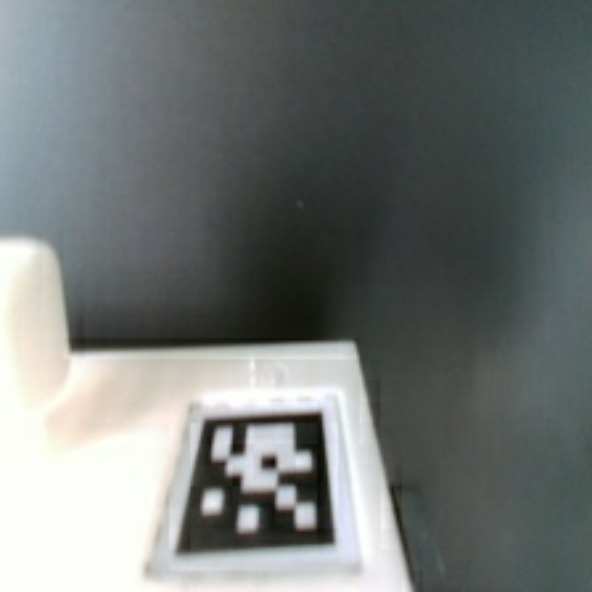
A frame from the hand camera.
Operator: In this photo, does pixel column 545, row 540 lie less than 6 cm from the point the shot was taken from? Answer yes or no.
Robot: No
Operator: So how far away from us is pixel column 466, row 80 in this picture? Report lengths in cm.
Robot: 9.4 cm
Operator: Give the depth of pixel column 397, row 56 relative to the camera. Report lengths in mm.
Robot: 93 mm
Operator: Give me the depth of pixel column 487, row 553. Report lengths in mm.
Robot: 115 mm
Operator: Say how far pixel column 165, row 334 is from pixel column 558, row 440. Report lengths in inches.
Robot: 4.1 in
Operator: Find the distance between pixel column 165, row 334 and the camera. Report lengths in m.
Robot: 0.104 m
